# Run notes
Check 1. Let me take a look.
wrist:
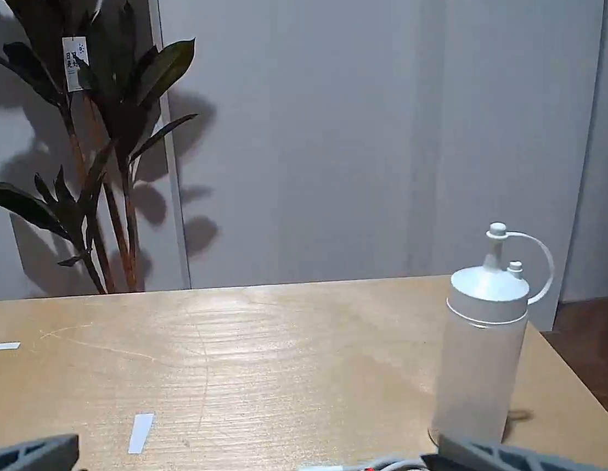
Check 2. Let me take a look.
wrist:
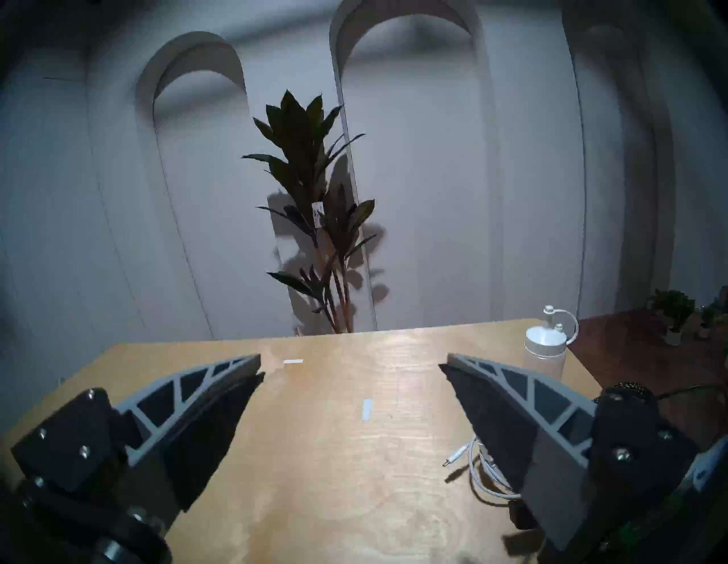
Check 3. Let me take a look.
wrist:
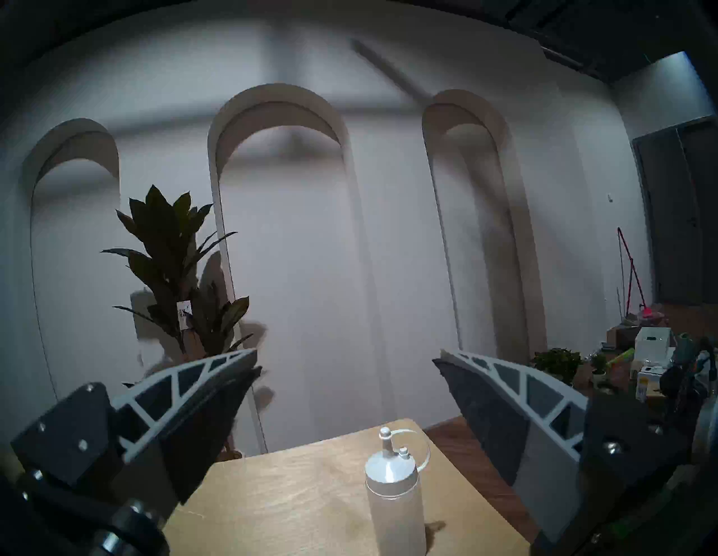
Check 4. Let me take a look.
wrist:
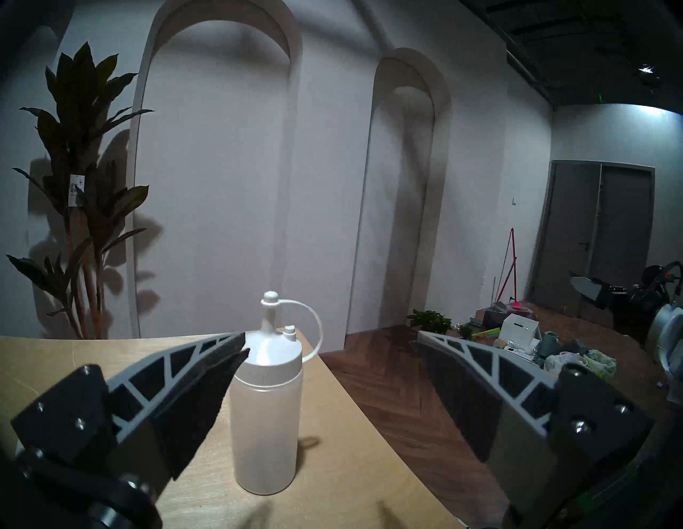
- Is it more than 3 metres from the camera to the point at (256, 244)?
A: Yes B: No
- B
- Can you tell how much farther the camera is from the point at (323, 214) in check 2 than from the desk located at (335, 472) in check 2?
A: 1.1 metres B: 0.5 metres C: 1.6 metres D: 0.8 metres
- A
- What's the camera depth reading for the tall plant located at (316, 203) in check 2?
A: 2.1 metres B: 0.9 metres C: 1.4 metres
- C
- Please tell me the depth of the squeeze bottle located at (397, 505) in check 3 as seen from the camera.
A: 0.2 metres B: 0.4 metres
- A
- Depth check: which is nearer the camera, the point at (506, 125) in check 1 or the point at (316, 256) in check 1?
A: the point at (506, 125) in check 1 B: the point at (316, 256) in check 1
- A
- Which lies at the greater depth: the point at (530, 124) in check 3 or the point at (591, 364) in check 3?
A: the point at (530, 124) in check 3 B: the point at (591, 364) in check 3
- A
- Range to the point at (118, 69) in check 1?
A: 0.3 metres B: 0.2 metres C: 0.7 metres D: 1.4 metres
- D
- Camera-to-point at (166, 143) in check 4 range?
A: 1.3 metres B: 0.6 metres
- A
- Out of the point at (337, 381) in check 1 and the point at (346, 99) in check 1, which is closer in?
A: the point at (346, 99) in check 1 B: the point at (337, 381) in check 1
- B
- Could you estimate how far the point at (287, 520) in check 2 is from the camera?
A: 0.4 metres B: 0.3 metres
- B
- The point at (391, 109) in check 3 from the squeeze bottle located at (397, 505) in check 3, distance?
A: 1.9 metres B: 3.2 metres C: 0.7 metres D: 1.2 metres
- A
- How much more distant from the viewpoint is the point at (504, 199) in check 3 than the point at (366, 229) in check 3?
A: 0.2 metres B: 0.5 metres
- B
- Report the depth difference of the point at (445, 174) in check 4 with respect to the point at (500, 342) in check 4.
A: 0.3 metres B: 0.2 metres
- A
